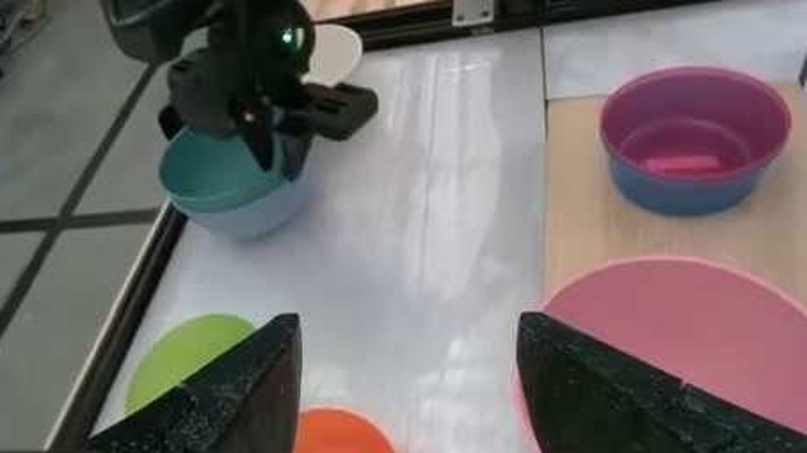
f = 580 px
Measured along the approach axis, the fingertips are short of the blue bowl near [249, 214] by 15.5 inches.
In the left-right direction, the blue bowl near [249, 214] is displaced from the claw by 4.2 inches to the left.
